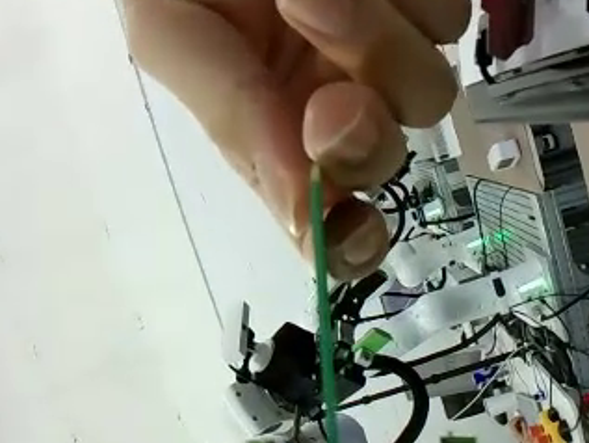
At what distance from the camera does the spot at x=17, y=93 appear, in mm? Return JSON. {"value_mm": 3853}
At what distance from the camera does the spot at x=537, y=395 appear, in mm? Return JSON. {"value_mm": 2195}
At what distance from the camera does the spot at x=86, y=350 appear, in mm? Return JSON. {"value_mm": 4106}
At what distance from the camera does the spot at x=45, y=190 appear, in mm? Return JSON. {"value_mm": 3946}
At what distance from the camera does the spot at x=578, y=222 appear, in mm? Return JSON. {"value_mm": 1912}
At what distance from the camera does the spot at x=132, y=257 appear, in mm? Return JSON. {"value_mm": 4038}
